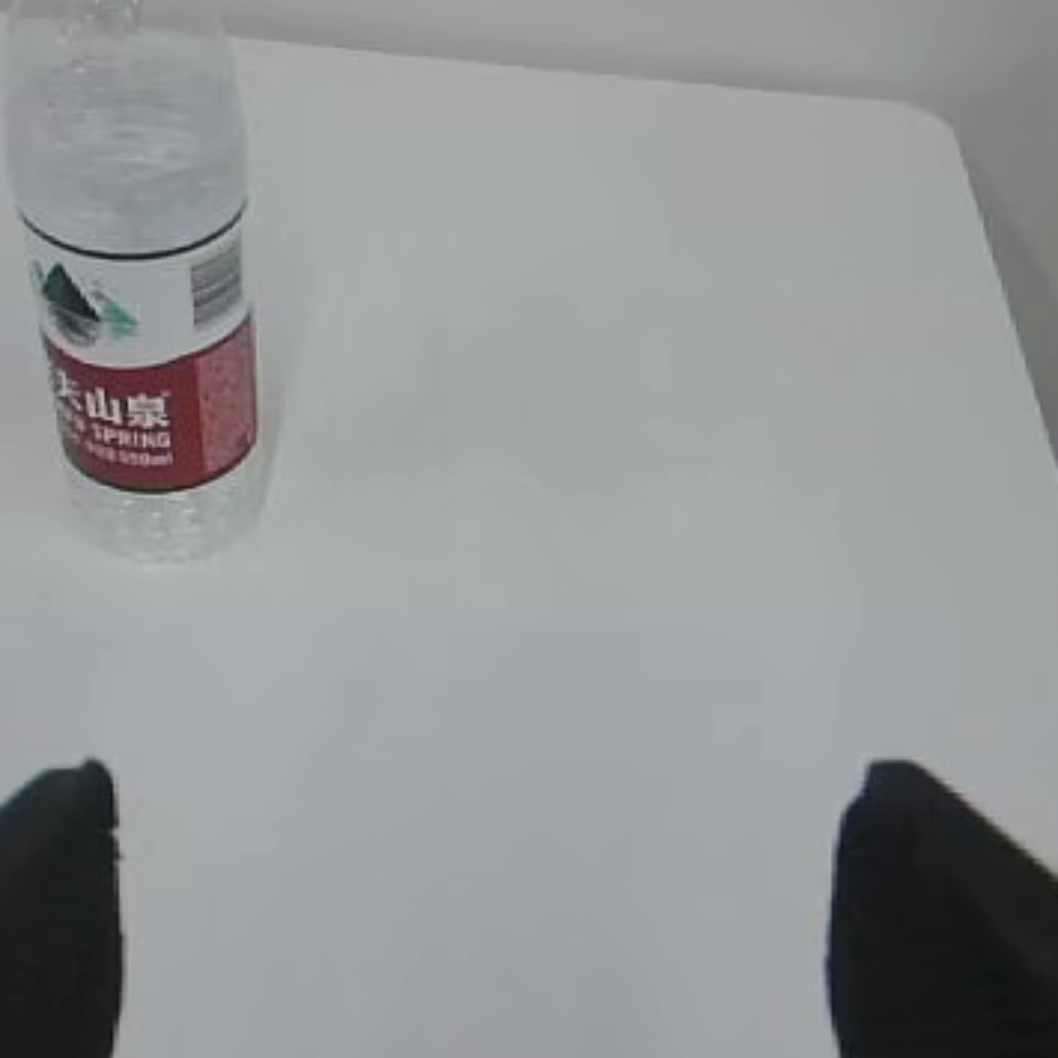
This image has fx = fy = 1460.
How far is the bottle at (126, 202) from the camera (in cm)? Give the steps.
Real span ≈ 6.0 cm
Edges: (20, 209), (246, 196)
Apparent span = √((246 - 20)² + (209 - 196)²) = 226 px
Depth = focal length · real span / apparent span = 1460 · 6.0 / 226 = 38.8 cm
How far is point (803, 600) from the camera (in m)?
0.489
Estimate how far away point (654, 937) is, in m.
0.397
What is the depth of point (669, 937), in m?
0.397
